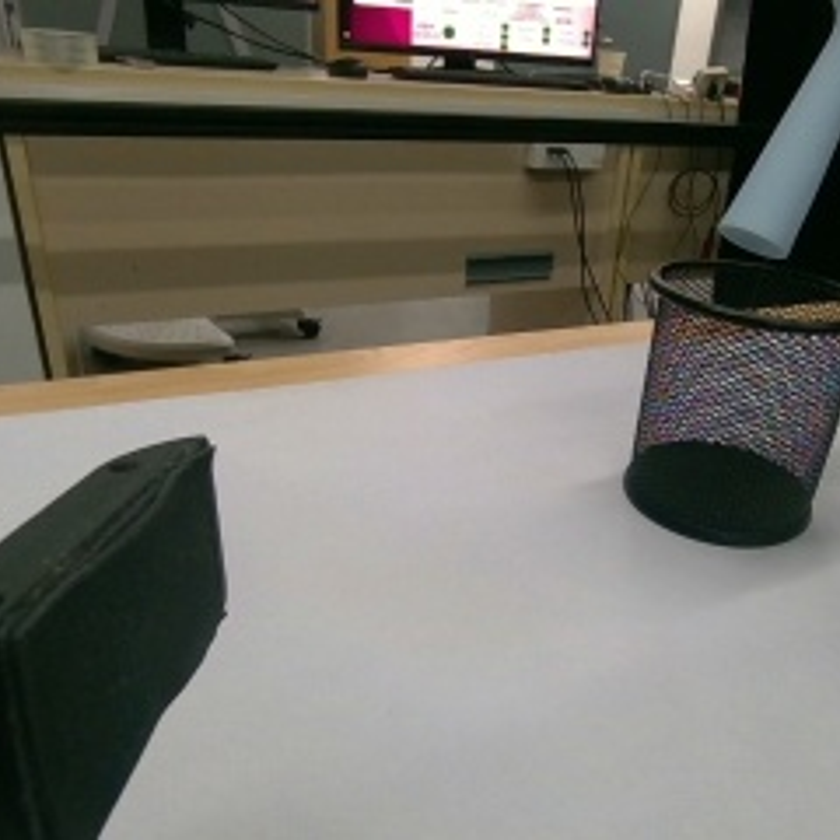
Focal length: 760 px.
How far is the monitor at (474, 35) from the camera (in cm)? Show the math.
Actual size ~ 59.3 cm
Edges: (341, 35), (596, 35)
Size in pixels = 596 - 341 = 255 px
Depth = focal length * actual size / size in pixels = 760 * 59.3 / 255 = 176.7 cm
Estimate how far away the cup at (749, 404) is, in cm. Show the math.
Actual size ~ 7.6 cm
Edges: (644, 390), (838, 417)
Size in pixels = sqrt((838 - 644)**2 + (417 - 390)**2) = 196 px
Depth = focal length * actual size / size in pixels = 760 * 7.6 / 196 = 29.5 cm
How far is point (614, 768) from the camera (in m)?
0.21
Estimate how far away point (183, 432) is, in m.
0.37
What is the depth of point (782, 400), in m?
0.28
